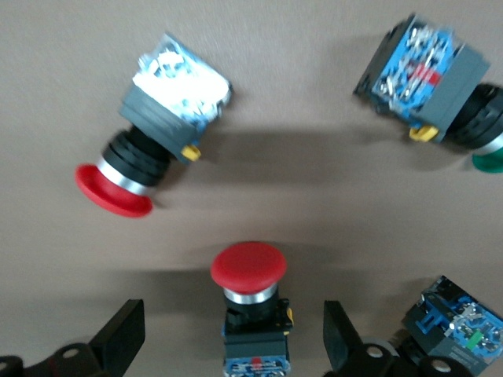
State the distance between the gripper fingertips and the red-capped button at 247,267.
Around 0.026 m to the red-capped button at 247,267.
